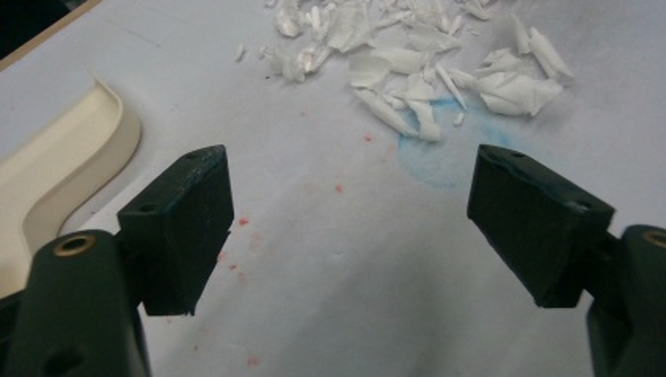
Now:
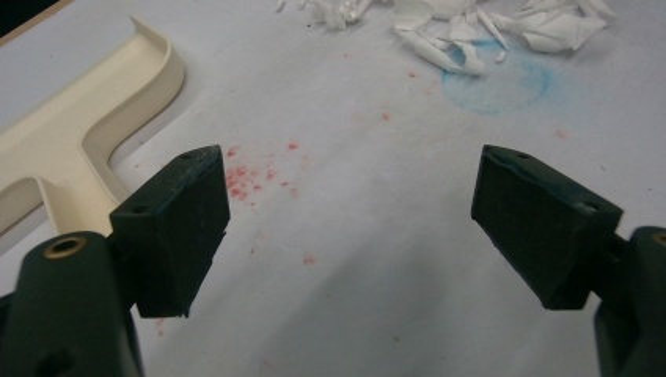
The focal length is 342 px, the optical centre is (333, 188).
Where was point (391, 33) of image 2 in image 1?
[348, 90]
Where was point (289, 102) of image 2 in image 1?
[243, 169]
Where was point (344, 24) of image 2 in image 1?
[303, 75]
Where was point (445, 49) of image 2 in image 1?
[402, 109]
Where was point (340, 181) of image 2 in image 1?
[289, 265]
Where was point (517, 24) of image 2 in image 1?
[475, 83]
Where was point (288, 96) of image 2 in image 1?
[242, 161]
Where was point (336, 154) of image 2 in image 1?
[287, 232]
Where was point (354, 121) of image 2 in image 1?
[307, 193]
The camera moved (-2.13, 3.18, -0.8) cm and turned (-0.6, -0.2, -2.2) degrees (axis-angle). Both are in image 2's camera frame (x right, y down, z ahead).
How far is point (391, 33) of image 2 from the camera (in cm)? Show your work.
In image 1: (348, 90)
Lens distortion: small
Corrected for the turn = (348, 90) rotated by (0.6, 0.2, 2.2) degrees = (353, 87)
Shift in y = 87 - 33 = 54 px
Pixels from centre = 87 - 188 = -101 px
Depth = (focal length * move down - pixels from centre * move ahead) / shift = (342 * 3.18 - (-101) * (-0.8)) / 54 = (1087.56 - 80.8) / 54 = 1006.76 / 54 = 18.6 cm
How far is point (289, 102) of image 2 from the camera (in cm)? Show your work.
In image 1: (243, 169)
Lens distortion: small
Corrected for the turn = (243, 169) rotated by (0.6, 0.2, 2.2) degrees = (245, 162)
Shift in y = 162 - 102 = 60 px
Pixels from centre = 162 - 188 = -26 px
Depth = (focal length * move down - pixels from centre * move ahead) / shift = (342 * 3.18 - (-26) * (-0.8)) / 60 = (1087.56 - 20.8) / 60 = 1066.76 / 60 = 17.8 cm
